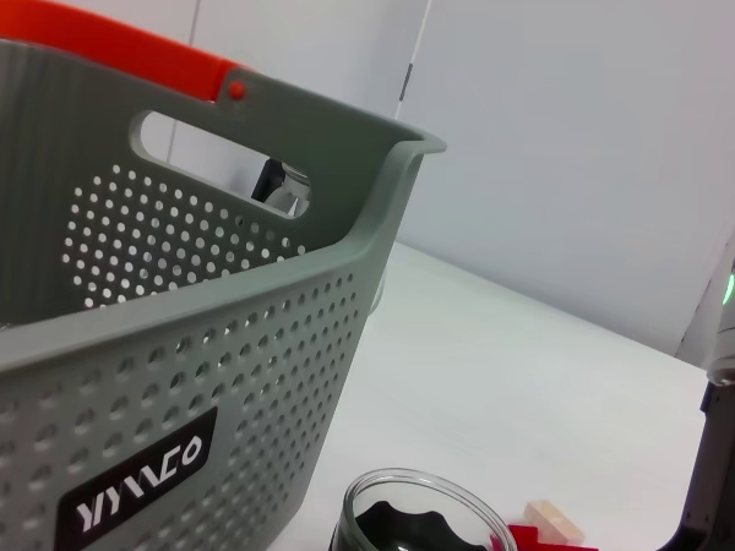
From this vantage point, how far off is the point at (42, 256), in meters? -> 0.43 meters, roughly.
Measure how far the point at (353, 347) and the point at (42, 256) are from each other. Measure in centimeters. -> Around 21 centimeters, point to point.
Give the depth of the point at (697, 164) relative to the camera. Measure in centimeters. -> The camera is 78 centimeters from the point at (697, 164).
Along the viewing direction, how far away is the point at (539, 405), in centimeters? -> It's about 57 centimeters away.
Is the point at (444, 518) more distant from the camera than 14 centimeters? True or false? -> true
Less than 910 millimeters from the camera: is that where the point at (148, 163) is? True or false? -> true
